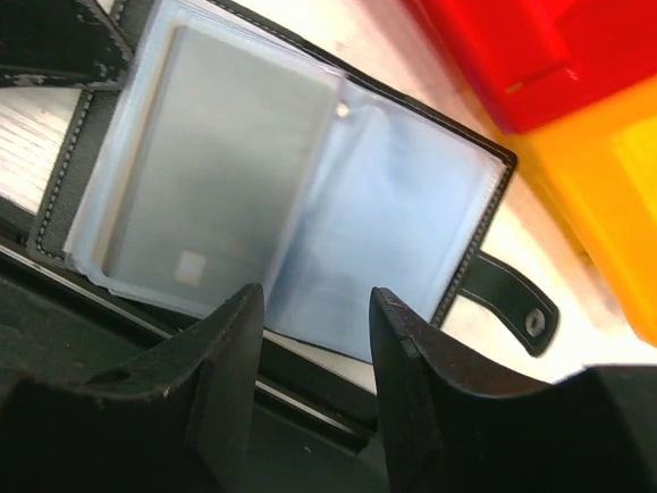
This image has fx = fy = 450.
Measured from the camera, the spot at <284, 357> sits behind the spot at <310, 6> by 34 millimetres.
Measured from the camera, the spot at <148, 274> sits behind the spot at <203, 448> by 82 millimetres.
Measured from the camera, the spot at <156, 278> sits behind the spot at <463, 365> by 71 millimetres.
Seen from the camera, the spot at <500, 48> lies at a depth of 134 millimetres.
